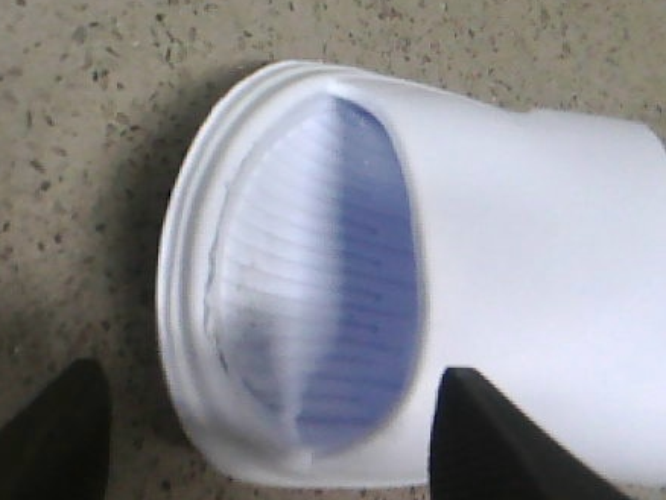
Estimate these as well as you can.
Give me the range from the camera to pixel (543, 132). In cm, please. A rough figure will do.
18cm
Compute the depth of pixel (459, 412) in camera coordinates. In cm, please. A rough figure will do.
11cm
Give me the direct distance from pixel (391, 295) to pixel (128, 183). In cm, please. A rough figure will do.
6cm
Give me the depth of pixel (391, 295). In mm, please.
158mm
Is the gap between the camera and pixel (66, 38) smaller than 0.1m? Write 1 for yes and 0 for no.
0
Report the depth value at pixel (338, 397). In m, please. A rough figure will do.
0.15m
